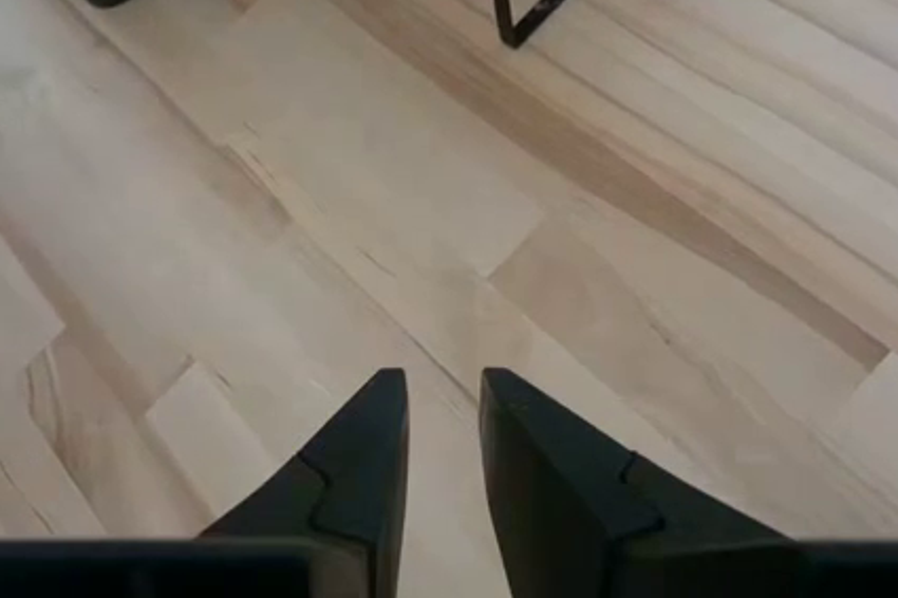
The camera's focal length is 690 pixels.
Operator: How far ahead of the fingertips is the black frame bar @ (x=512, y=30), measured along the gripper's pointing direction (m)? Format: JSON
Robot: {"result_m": 0.314}
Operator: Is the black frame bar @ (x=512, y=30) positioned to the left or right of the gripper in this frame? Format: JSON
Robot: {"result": "right"}
